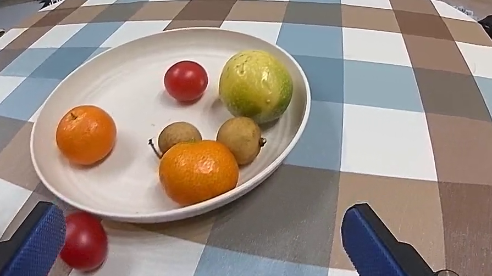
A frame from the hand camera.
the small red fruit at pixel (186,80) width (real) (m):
0.031
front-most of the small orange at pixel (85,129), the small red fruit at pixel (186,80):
small orange
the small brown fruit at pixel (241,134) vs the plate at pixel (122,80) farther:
plate
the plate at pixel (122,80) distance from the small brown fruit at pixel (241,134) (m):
0.149
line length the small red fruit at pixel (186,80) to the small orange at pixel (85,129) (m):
0.080
